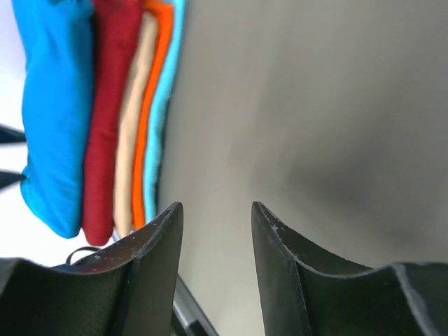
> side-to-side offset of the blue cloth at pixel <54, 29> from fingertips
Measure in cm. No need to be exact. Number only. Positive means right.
-10
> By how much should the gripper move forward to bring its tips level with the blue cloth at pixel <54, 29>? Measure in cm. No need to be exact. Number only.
10
